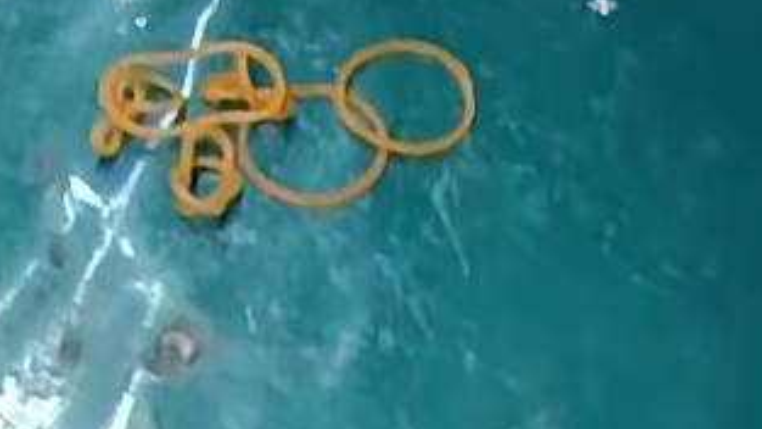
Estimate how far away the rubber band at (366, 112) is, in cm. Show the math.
Edges: (326, 95), (476, 95)
Physical size ≈ 3.3 cm
Apparent size = 476 - 326 = 150 px
Focal length ≈ 1410 px
Distance from the camera = focal length * physical size / apparent size = 1410 * 3.3 / 150 = 31.0 cm
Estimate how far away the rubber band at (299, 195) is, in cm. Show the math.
Edges: (292, 89), (377, 183)
Physical size ≈ 2.7 cm
Apparent size = sqrt((377 - 292)^2 + (183 - 89)^2) = 127 px
Distance from the camera = focal length * physical size / apparent size = 1410 * 2.7 / 127 = 30.0 cm
